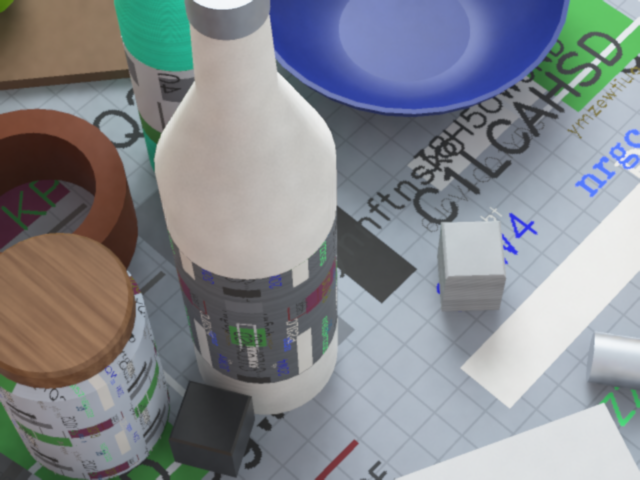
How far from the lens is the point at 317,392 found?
713 mm

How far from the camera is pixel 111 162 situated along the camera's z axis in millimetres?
731

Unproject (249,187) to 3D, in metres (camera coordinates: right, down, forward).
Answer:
(-0.028, -0.021, 0.533)

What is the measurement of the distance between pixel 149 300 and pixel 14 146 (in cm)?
11.4

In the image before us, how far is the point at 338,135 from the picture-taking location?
796mm

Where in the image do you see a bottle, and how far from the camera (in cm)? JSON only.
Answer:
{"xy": [251, 214], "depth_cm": 54.1}

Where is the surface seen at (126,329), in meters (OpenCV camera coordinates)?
(-0.085, 0.039, 0.596)

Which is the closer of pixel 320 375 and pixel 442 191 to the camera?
pixel 320 375

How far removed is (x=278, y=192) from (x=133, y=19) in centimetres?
16.5

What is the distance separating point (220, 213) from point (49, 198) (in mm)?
262

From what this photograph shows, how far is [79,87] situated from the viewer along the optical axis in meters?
0.816

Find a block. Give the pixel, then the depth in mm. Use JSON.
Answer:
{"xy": [471, 266], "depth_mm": 706}

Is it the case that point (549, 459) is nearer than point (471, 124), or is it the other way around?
point (549, 459)

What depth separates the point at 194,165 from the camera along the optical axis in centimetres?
53.4

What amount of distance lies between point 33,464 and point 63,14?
28.9 centimetres

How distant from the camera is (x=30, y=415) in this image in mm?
616

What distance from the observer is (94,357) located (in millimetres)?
586

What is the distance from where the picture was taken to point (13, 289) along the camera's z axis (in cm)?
60.3

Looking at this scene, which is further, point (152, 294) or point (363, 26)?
point (363, 26)
